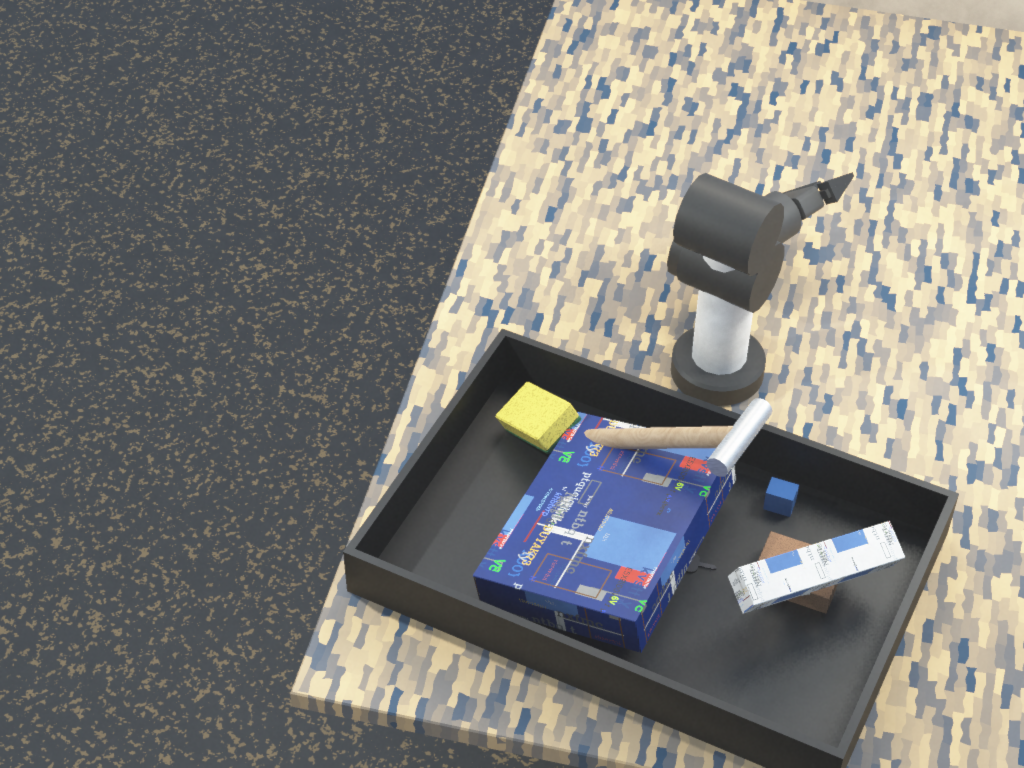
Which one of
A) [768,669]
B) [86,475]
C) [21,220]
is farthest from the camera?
[21,220]

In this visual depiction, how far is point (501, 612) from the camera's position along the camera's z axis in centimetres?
204.6

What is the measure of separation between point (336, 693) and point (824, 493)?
0.645 m

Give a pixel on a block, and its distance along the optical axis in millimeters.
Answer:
(780,496), 2214 millimeters

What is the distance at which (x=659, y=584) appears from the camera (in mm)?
2060

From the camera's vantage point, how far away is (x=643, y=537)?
2.105 metres

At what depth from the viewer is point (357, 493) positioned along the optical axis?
337.0 centimetres

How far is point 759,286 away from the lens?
222.1cm

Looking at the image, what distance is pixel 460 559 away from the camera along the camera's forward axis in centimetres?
218.6

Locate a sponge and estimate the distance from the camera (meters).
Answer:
[538,417], 2.257 meters

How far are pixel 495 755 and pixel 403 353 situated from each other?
0.920 meters

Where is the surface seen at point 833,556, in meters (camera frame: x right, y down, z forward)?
(0.360, 0.193, 2.070)

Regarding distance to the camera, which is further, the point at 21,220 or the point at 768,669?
the point at 21,220

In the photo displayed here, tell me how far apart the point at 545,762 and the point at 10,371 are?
133.8cm

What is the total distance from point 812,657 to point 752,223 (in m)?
0.499

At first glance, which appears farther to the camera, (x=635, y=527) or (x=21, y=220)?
(x=21, y=220)

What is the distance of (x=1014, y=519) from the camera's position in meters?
2.235

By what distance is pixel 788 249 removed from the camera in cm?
255.8

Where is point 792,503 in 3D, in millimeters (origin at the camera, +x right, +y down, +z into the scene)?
(336, 143, 2213)
